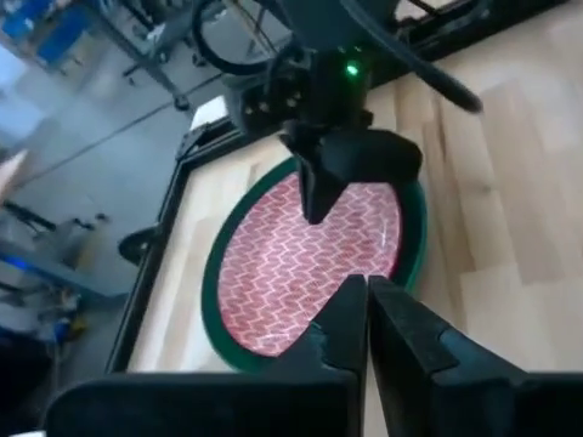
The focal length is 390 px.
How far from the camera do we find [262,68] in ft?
0.919

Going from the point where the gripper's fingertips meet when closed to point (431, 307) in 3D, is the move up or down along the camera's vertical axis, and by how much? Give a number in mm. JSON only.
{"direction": "down", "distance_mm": 51}

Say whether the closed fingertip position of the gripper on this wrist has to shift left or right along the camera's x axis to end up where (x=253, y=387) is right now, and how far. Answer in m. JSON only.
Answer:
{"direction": "left", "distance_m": 0.025}

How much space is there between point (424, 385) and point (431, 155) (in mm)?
356

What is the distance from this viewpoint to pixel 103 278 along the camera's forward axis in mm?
2504

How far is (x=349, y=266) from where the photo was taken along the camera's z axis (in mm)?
353

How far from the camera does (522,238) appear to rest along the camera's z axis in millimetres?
286

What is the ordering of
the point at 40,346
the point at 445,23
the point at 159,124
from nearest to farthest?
the point at 445,23
the point at 40,346
the point at 159,124

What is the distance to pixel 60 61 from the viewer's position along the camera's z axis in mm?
5258

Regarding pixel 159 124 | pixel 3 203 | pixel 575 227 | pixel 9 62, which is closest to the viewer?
pixel 575 227

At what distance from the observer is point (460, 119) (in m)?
0.385

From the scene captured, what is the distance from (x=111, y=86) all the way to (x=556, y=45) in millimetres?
5135

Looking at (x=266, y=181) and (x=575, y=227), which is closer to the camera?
(x=575, y=227)

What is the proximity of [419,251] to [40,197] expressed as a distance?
4450mm

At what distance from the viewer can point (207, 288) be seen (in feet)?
1.405

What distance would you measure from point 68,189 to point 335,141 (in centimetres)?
398.1

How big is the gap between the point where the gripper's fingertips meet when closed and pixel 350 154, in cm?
14.8

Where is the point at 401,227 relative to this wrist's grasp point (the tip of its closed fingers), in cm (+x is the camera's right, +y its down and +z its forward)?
(7.3, -1.2, 22.2)

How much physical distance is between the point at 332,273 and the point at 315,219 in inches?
2.10

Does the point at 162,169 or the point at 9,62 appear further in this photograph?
the point at 9,62

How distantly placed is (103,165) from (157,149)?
0.761 meters

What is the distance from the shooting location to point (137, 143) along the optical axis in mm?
3356

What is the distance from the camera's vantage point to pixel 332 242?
1.248 feet

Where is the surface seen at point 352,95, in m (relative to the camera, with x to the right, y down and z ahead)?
(0.045, -0.090, 0.285)

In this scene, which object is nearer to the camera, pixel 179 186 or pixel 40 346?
pixel 179 186

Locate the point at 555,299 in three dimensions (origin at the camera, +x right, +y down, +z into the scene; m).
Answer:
(0.181, 0.056, 0.251)

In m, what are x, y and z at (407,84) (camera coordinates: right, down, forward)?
(0.140, -0.161, 0.462)
